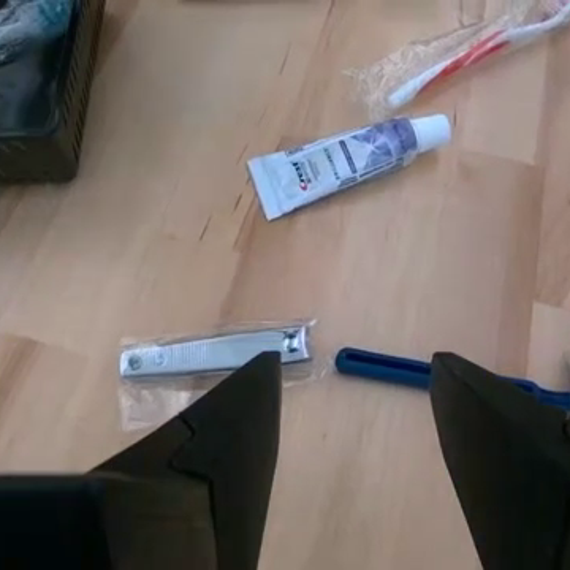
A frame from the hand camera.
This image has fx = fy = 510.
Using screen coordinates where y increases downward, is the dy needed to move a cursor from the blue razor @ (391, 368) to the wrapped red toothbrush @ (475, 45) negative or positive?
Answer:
Negative
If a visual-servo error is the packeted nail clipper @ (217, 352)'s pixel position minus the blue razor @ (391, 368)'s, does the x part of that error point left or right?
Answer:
Left
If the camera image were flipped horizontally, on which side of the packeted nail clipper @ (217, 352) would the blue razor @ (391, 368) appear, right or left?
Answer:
Left
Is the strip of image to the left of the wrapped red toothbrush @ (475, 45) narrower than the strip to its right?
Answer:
No
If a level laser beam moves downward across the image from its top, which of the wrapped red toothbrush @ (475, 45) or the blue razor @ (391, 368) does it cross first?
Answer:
The wrapped red toothbrush
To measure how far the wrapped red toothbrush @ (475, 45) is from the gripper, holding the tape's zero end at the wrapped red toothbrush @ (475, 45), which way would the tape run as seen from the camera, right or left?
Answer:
Left
